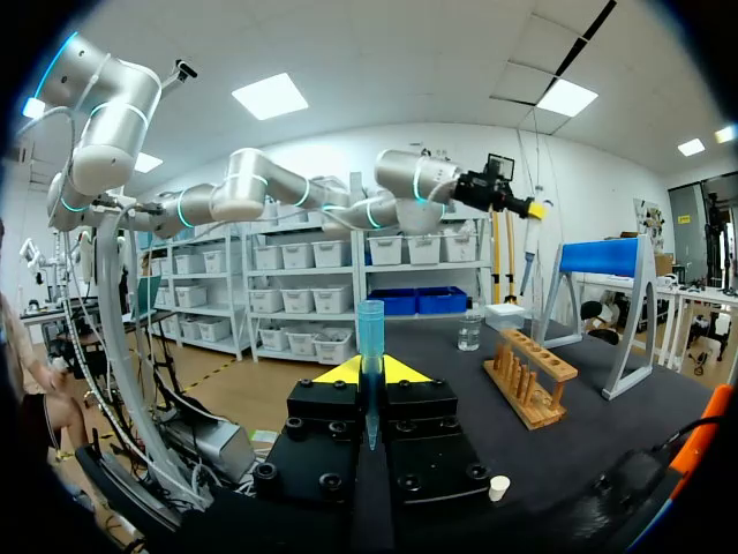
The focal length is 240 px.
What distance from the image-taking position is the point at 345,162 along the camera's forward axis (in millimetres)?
2611

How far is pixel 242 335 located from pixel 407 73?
3209 mm

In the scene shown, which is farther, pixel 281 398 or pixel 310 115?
pixel 310 115

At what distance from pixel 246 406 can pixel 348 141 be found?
2.870 metres

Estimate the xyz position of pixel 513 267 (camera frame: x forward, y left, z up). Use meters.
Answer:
(2.044, -1.328, 0.024)

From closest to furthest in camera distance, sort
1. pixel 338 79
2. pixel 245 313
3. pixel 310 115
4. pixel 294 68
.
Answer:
pixel 294 68
pixel 338 79
pixel 310 115
pixel 245 313

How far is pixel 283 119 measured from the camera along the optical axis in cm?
224.8

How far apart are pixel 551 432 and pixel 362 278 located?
192.3 centimetres

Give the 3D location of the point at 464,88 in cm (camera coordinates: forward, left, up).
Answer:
(177.0, -88.1, 177.0)

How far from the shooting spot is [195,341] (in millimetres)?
2368

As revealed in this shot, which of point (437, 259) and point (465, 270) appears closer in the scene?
point (437, 259)

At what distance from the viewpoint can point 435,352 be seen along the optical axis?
0.601 meters

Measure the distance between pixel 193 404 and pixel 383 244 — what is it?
1.736 meters

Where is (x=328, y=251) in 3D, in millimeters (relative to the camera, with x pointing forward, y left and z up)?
(2162, 412, 168)

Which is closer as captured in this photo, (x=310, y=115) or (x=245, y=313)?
(x=310, y=115)

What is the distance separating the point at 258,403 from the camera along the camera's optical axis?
1.471 m

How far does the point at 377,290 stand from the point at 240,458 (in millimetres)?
2054

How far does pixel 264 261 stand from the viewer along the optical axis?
2.278m

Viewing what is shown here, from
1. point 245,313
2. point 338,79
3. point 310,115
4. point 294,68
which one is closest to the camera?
point 294,68

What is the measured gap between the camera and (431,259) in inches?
77.30

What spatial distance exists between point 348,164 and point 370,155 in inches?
10.75

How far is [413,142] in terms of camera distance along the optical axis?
2515mm

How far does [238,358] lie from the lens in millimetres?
2238
